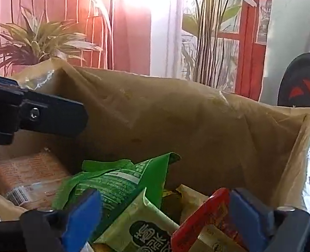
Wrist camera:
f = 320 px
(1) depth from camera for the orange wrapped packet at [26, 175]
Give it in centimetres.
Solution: 30.0 centimetres or so.
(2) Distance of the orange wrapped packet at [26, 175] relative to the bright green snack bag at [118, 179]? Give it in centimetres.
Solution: It's about 12.3 centimetres.
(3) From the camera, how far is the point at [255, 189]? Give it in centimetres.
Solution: About 28.8 centimetres from the camera.
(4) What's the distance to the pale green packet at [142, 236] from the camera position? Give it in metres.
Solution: About 0.205 metres from the camera.
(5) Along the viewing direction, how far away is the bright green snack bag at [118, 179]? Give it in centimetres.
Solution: That's 22.9 centimetres.
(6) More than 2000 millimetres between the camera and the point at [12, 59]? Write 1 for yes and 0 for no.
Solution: 0
